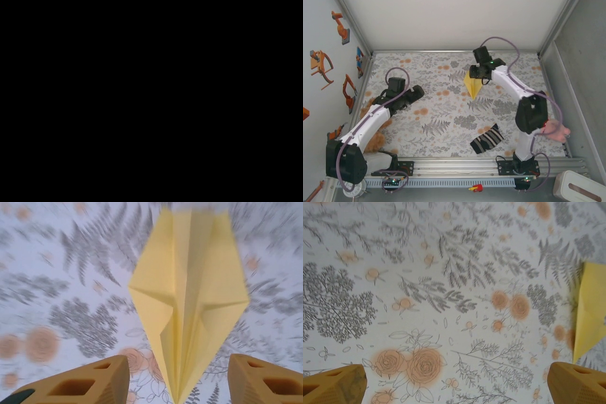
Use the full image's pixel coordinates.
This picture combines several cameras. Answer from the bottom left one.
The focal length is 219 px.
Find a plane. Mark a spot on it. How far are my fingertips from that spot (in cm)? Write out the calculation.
Where the fingertips would meet: pixel (178, 365), depth ≈ 9.4 cm
Plane: pixel (187, 298), depth ≈ 21.3 cm
Ahead = object depth − fingertip depth = 21.3 − 9.4 = 11.9 cm
Right of the fingertips ≈ 0.9 cm
Down from the fingertips ≈ -2.3 cm
Distance = √(ahead² + right² + down²) = √(11.9² + 0.9² + (-2.3)²) = 12.2 cm
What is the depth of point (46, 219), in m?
0.265
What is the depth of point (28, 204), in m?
0.270
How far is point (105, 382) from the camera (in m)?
0.069
